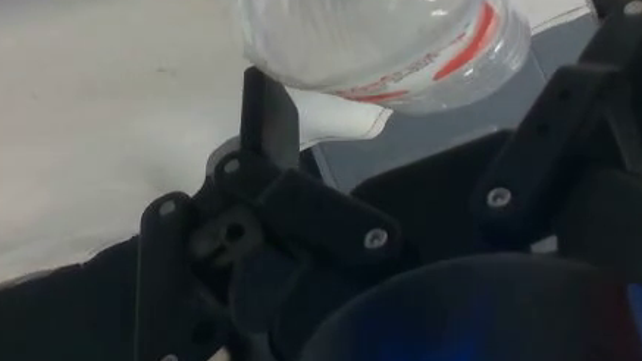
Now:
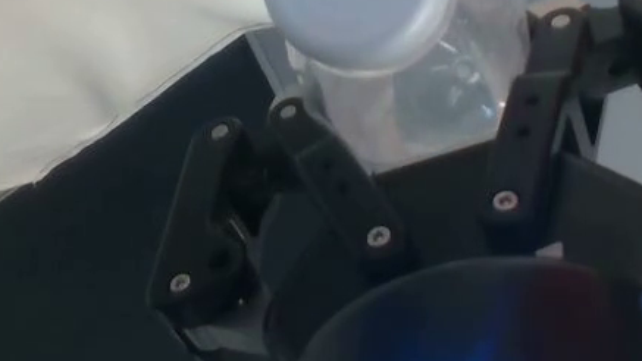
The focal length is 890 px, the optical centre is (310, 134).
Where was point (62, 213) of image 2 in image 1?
[105, 296]
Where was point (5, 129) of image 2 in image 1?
[68, 222]
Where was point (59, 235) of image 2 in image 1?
[99, 319]
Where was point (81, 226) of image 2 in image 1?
[123, 312]
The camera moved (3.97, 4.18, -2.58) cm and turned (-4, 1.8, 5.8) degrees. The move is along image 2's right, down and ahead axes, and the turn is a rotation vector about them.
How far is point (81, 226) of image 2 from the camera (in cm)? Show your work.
Same point in image 1: (123, 312)
Lens distortion: small
With the camera's turn undone = (123, 312) rotated by (4, -1.8, -5.8) degrees = (112, 268)
Disparity in y = 268 - 226 = 42 px
Pixels from centre = 268 - 134 = 134 px
Depth = (focal length * move down - pixels from centre * move ahead) / disparity = (890 * 4.18 - 134 * (-2.58)) / 42 = (3720.2 - (-345.72)) / 42 = 4065.92 / 42 = 96.8 cm
